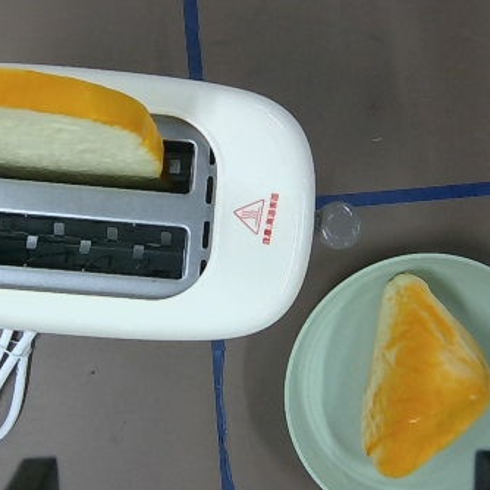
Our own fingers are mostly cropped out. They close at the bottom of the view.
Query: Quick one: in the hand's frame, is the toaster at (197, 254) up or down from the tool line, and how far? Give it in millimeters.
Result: Up by 27 millimeters
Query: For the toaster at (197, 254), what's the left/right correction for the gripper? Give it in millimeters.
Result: Left by 20 millimeters
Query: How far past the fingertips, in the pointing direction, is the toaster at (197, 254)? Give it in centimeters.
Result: 17.3 centimeters
